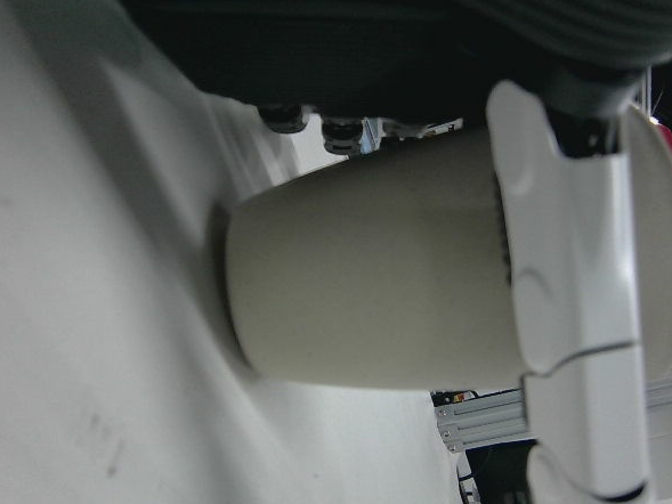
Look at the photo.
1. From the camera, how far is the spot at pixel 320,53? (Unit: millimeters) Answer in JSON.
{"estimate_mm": 90}
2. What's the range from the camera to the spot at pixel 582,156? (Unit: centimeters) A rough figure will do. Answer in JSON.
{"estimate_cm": 8}
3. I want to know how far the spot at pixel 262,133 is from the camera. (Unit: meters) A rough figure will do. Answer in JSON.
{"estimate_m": 0.24}
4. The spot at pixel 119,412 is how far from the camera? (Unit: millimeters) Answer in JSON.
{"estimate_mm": 103}
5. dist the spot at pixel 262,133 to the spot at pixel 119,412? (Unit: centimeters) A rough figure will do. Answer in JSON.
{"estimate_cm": 16}
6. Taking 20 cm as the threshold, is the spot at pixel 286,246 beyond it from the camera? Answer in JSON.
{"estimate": false}
